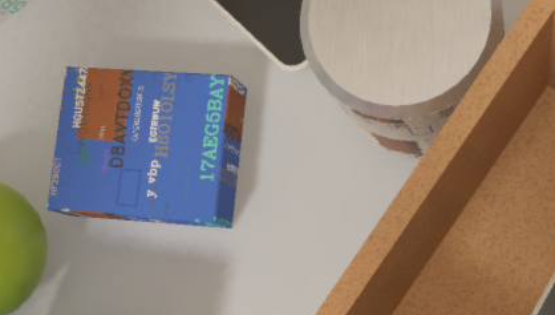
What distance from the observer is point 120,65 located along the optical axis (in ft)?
1.708

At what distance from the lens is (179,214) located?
47.2 cm

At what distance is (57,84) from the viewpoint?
527 mm

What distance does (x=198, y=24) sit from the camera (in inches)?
20.27

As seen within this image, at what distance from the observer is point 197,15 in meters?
0.516

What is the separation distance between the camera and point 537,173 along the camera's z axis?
464 millimetres

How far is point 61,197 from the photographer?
486 mm

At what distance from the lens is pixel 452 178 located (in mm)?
384

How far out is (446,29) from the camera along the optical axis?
0.374m
